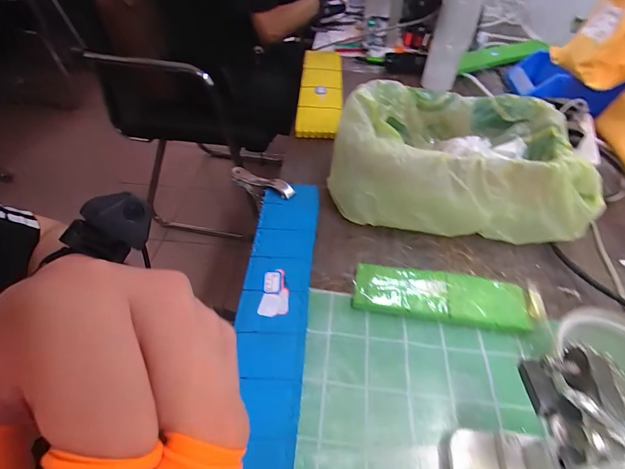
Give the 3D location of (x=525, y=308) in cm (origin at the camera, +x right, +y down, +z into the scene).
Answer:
(21.9, 7.7, 35.5)

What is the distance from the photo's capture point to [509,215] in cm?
40.9

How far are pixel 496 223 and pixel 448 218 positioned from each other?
6.3cm

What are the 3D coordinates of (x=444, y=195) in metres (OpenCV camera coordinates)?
(0.151, -0.044, 0.392)

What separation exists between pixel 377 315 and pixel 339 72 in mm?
572

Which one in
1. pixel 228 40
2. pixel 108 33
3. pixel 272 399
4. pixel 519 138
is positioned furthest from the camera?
pixel 108 33

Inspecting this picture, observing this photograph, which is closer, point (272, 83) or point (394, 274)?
point (394, 274)

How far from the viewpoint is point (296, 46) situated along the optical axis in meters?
1.37

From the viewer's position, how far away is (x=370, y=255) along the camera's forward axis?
0.41 m

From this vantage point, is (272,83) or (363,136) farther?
(272,83)

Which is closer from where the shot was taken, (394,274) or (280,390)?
(280,390)

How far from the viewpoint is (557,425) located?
0.19 m

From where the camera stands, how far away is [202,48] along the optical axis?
83.5cm

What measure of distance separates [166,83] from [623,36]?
97.5 centimetres

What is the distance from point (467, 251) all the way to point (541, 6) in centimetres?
117.8

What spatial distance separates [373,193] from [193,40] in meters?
0.69

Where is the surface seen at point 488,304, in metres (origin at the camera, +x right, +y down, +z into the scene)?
(0.185, 0.073, 0.360)

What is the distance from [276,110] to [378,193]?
0.72 metres

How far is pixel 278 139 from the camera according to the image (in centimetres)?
105.1

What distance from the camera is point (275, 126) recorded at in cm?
105.5

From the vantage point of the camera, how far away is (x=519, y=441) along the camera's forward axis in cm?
25.8

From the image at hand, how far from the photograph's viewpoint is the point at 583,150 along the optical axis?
1.690 ft

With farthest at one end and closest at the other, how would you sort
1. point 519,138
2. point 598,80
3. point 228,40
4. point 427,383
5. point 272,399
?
1. point 228,40
2. point 598,80
3. point 519,138
4. point 427,383
5. point 272,399
